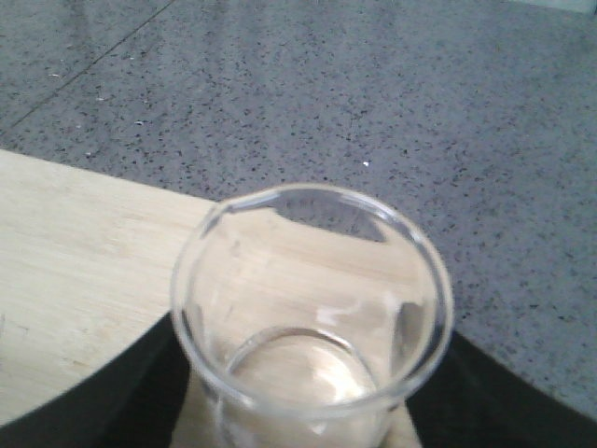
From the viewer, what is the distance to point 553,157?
0.809ft

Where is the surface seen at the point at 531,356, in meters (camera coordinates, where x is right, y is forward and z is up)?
(0.079, 0.159, -0.049)

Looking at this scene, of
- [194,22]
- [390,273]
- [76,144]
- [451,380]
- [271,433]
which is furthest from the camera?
[194,22]

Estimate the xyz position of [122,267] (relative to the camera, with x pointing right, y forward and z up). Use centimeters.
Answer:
(-6.0, 15.2, -1.8)

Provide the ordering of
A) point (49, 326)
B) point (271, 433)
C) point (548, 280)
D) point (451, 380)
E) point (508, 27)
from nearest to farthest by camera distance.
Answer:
point (451, 380)
point (271, 433)
point (49, 326)
point (548, 280)
point (508, 27)

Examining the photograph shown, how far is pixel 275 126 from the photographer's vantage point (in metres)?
0.25

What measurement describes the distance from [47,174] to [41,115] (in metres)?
0.08

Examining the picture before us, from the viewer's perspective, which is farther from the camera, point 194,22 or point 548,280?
point 194,22

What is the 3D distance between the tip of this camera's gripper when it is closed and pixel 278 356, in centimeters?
2.0

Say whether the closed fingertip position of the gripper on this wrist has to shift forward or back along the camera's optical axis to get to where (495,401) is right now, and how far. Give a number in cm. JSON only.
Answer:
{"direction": "back", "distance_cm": 4.4}

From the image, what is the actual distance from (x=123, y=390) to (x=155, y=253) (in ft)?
0.28

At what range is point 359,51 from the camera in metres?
0.32

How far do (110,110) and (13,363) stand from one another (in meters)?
0.15

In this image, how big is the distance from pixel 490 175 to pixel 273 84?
0.445ft

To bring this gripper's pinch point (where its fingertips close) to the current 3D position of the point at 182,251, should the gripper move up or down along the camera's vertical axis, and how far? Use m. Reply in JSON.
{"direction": "up", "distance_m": 0.019}

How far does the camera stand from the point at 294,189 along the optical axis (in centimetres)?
21.0

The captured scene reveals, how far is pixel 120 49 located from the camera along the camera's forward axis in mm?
294

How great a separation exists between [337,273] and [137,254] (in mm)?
68

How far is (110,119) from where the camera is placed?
240mm

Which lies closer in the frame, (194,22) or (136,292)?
(136,292)

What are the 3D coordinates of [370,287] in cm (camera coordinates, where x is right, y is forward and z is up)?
(2.3, 15.1, -2.4)

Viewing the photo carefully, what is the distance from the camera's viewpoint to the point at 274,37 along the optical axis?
32.4 centimetres

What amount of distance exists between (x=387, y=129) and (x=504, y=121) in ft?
0.24

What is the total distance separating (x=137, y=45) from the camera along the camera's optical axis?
0.987 ft

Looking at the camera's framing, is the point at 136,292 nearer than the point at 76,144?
Yes

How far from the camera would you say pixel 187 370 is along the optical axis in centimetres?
10.9

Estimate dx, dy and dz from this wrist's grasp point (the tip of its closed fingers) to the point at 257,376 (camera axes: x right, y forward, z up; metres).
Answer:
(-0.013, 0.011, -0.014)
